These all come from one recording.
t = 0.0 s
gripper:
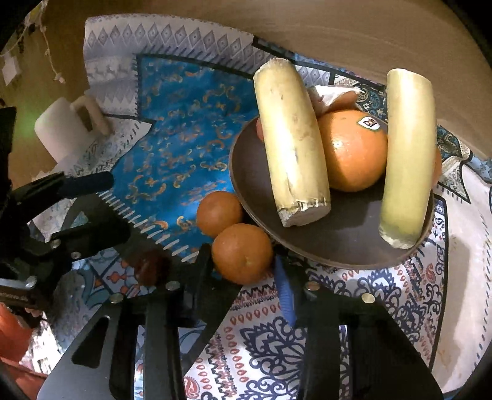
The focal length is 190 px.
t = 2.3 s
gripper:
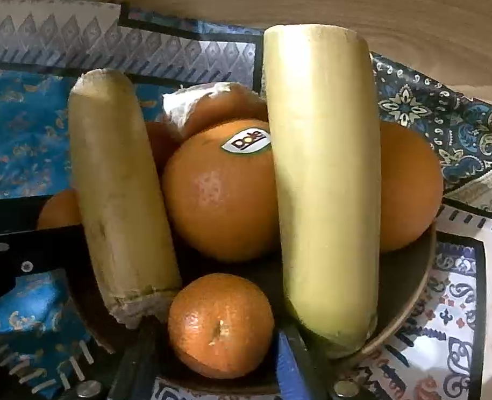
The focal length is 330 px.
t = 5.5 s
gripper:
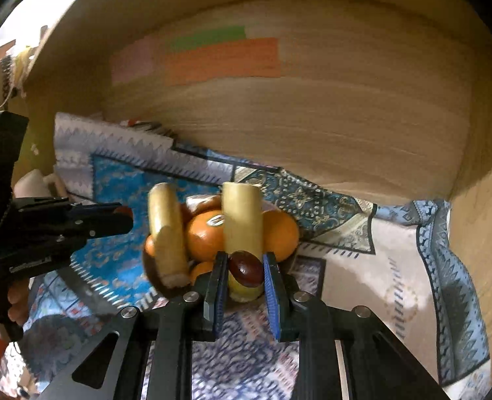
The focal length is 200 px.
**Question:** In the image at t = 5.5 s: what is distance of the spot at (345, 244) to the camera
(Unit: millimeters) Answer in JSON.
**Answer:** {"result_mm": 255}

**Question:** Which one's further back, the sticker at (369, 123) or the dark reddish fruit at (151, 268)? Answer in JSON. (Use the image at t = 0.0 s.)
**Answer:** {"result": "dark reddish fruit"}

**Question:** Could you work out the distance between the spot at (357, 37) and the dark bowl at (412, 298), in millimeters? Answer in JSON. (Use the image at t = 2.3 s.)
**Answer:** {"result_mm": 99}

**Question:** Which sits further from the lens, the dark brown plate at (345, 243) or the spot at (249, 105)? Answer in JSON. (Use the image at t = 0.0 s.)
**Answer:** {"result": "spot at (249, 105)"}

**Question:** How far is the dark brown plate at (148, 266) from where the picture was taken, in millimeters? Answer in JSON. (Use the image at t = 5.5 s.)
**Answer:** {"result_mm": 211}

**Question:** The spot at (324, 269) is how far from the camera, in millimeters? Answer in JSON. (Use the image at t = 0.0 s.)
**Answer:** {"result_mm": 112}

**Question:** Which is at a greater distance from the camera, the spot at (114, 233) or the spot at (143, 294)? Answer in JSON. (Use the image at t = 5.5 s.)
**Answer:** {"result": "spot at (143, 294)"}

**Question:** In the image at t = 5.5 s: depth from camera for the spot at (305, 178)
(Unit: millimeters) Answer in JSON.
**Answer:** {"result_mm": 325}

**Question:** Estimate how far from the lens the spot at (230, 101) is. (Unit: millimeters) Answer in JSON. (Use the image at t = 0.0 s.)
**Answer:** {"result_mm": 224}

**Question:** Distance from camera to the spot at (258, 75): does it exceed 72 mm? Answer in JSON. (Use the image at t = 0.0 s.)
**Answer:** {"result": true}

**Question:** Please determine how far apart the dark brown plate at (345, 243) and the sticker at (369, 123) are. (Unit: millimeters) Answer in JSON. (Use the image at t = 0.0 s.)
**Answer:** {"result_mm": 82}

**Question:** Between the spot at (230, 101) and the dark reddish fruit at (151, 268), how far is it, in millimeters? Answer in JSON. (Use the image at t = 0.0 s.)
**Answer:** {"result_mm": 216}

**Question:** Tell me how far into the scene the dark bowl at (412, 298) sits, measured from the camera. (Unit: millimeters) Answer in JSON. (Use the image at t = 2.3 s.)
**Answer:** {"result_mm": 118}

